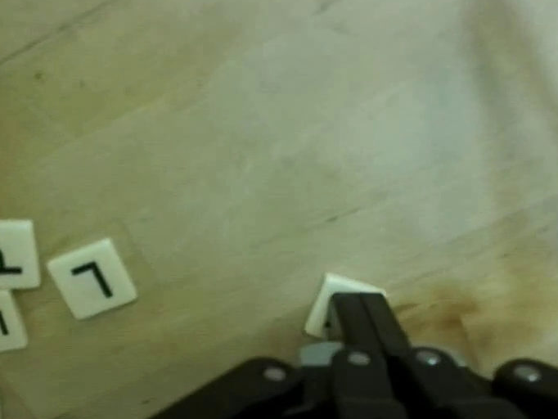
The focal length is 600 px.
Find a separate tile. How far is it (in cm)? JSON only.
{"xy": [87, 272], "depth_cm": 16.3}
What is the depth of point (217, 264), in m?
0.17
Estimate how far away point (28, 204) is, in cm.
15.9
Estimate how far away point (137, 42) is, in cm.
14.4
